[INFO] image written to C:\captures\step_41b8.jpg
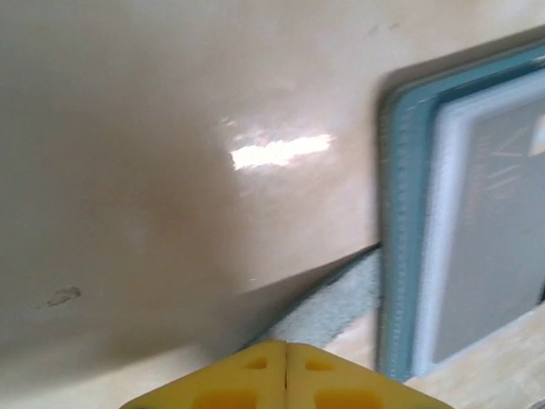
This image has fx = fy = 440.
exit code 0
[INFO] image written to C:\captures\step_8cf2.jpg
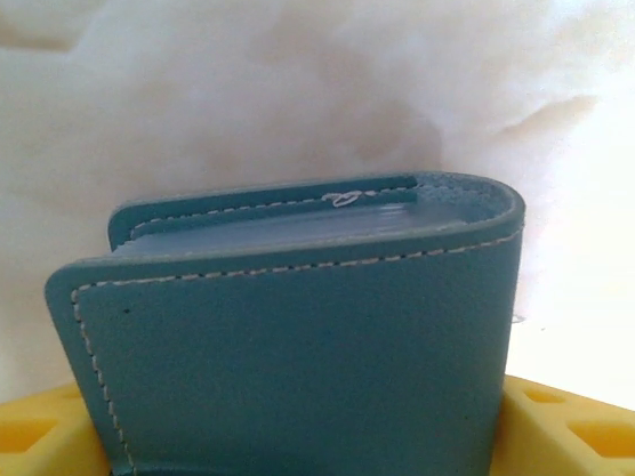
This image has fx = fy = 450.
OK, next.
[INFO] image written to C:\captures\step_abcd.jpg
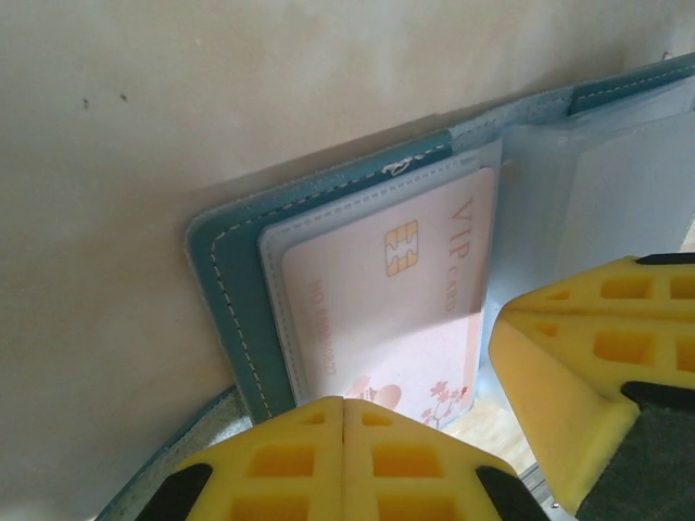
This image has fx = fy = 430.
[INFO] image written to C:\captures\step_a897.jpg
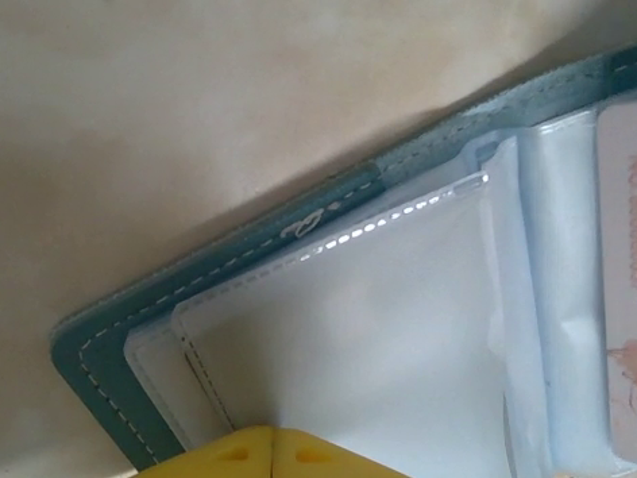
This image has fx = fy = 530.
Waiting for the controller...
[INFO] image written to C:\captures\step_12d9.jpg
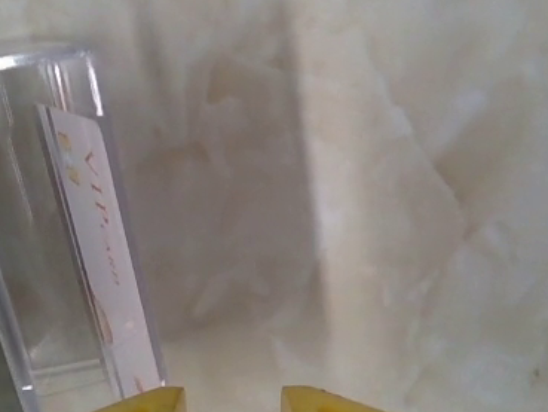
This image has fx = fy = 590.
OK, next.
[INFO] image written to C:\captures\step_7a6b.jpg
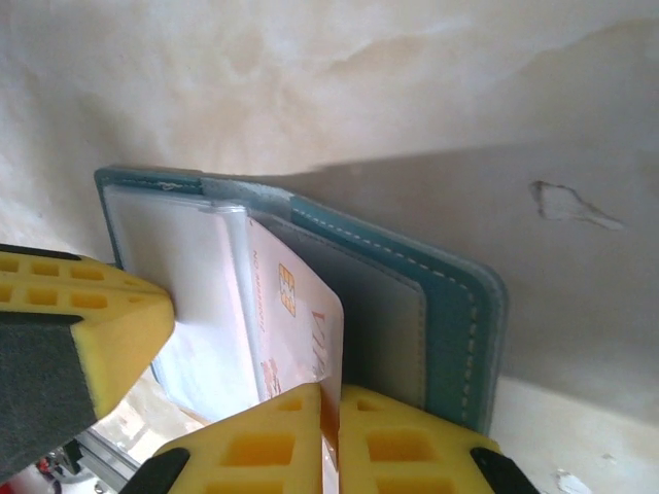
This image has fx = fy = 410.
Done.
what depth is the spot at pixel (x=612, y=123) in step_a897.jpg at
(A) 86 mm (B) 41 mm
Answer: A
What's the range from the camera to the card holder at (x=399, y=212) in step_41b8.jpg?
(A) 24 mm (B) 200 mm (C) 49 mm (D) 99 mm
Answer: D
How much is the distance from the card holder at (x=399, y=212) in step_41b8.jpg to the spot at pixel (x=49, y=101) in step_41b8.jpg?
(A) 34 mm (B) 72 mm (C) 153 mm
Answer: B
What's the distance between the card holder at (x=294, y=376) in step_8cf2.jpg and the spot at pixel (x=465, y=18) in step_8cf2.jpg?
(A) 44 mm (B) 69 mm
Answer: B
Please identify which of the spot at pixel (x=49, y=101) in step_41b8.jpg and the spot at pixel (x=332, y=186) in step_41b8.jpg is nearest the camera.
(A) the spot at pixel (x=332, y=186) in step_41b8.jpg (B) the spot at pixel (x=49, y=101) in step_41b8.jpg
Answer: B
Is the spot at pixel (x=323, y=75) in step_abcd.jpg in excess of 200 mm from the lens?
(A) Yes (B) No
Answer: B
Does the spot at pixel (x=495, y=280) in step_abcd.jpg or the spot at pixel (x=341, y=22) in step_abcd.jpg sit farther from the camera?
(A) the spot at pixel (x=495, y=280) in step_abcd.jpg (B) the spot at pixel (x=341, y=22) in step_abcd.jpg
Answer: A
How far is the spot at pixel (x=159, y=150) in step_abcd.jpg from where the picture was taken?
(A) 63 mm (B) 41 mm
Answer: A
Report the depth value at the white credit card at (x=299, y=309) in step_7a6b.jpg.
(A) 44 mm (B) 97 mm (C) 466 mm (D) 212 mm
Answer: B
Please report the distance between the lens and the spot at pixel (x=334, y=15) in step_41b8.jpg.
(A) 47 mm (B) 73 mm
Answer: B
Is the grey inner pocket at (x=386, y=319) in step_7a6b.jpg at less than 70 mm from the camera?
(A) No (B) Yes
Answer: A
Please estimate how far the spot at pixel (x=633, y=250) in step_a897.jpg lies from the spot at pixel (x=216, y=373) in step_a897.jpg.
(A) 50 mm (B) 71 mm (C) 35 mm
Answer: B
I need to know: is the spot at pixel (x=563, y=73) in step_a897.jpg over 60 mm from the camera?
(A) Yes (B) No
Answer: A
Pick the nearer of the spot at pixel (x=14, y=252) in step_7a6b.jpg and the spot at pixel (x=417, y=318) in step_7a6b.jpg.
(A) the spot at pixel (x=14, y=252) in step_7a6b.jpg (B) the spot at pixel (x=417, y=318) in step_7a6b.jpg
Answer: B
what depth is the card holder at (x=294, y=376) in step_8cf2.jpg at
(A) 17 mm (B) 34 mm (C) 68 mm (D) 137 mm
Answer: C
